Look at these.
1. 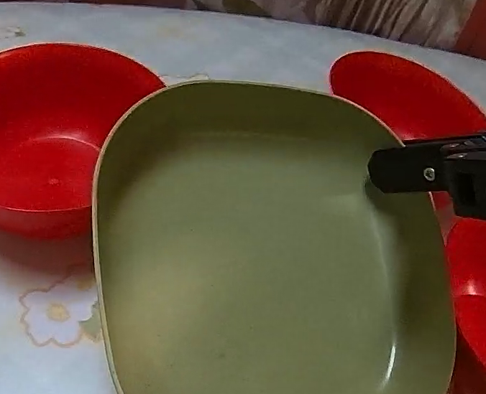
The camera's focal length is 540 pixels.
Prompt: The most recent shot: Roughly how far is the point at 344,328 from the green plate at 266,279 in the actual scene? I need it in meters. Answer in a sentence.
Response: That's roughly 0.035 meters.

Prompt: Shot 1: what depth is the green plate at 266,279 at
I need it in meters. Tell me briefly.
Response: Looks like 0.186 meters.

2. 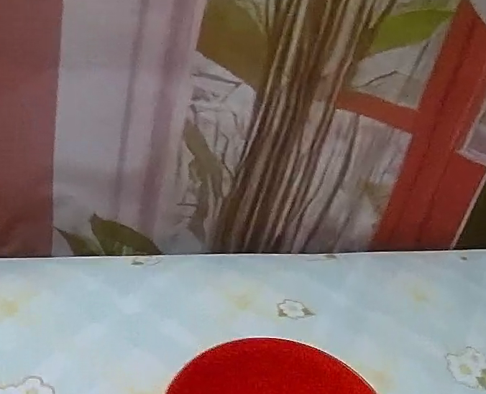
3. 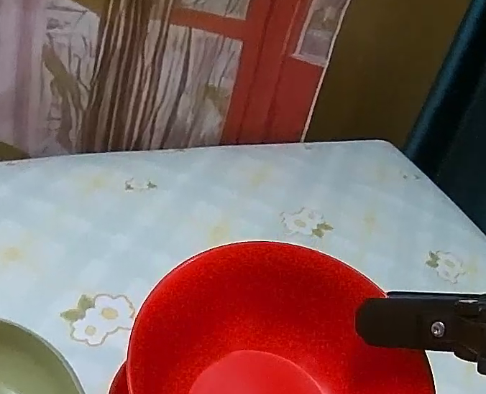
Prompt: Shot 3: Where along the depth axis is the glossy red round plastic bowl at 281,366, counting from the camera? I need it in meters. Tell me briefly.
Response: Somewhere near 0.209 meters.

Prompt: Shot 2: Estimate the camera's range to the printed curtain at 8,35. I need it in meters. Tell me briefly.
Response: Maybe 0.302 meters.

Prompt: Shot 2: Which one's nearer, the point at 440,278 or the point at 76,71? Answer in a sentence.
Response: The closer one is the point at 76,71.

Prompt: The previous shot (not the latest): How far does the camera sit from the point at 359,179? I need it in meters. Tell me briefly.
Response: About 0.424 meters.

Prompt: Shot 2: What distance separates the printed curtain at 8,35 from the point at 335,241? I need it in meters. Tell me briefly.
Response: ~0.300 meters

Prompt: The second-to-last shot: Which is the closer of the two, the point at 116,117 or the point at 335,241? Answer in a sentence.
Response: That's the point at 116,117.

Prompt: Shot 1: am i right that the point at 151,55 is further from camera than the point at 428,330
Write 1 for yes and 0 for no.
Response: 1

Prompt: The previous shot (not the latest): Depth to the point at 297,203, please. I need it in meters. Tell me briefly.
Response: 0.434 meters, roughly.

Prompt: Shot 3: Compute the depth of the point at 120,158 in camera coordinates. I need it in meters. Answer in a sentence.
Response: It's 0.438 meters away.

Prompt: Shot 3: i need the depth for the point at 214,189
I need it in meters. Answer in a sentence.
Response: The point at 214,189 sits about 0.430 meters away.

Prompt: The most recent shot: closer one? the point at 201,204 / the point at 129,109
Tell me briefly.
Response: Closer: the point at 201,204

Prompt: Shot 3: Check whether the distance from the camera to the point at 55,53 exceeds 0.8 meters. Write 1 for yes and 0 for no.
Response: 0

